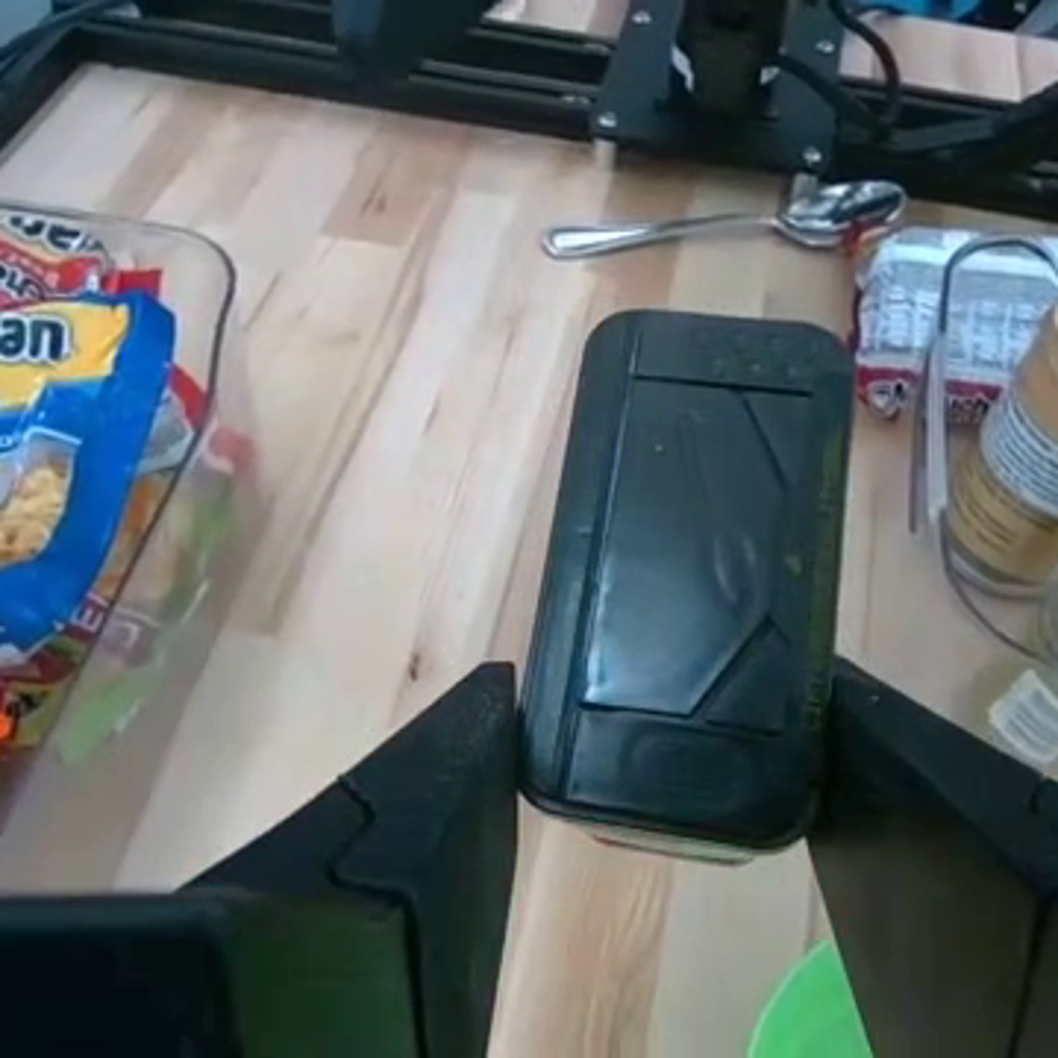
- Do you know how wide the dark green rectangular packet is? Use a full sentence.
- The physical width of the dark green rectangular packet comes out to 30 millimeters.
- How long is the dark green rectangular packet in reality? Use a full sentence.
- The span of the dark green rectangular packet along its longest direction is 59 millimeters.
